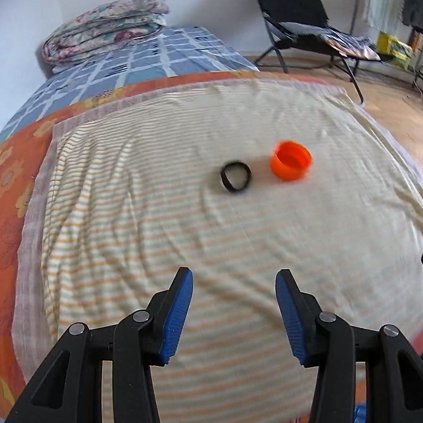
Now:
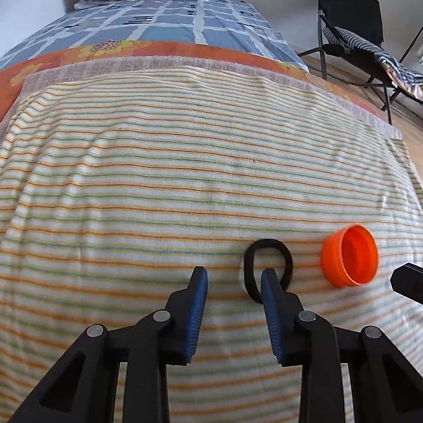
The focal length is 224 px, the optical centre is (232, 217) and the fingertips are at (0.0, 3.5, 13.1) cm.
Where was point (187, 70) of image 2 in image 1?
[167, 95]
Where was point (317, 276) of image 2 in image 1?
[269, 176]
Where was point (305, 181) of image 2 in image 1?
[254, 133]
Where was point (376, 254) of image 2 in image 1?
[309, 155]
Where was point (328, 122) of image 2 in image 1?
[270, 98]
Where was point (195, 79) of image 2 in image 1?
[174, 100]
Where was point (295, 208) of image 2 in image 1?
[249, 146]
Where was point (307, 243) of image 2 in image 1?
[260, 161]
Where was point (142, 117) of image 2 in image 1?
[148, 127]
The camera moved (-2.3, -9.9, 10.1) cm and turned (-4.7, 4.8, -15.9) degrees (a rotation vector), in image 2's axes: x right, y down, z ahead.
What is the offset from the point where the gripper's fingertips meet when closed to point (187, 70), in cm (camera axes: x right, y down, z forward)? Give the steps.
Same point in image 1: (167, 95)
Lens distortion: too large to triangulate
Estimated depth ≈ 21.9 cm
Right of the camera ≈ -5.3 cm
Down from the camera ≈ -17.4 cm
From the fingertips = (right, down, depth) - fingertips = (-5.3, -17.4, 21.9) - (0.0, 3.5, 13.1) = (-5.3, -20.9, 8.8) cm
Would closing now pinch that exact spot? no
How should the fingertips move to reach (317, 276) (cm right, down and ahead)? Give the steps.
Same point in image 1: (269, 176)
Lens distortion: small
Corrected for the turn = (269, 176) rotated by (4.7, -4.8, 15.9) degrees = (263, 167)
Parallax in y = 167 - 276 = -109 px
Pixels from centre = 167 - 217 = -50 px
Depth = (focal length * move down - pixels from centre * move ahead) / parallax = (224 * (-9.9) - (-50) * 10.1) / (-109) = (-2217.6 - (-505)) / (-109) = -1712.6 / (-109) = 15.7 cm
Right of the camera ≈ 6.5 cm
Down from the camera ≈ 4.5 cm
From the fingertips = (right, down, depth) - fingertips = (6.5, 4.5, 15.7) - (0.0, 3.5, 13.1) = (6.5, 1.0, 2.6) cm
Would closing now pinch that exact spot? no
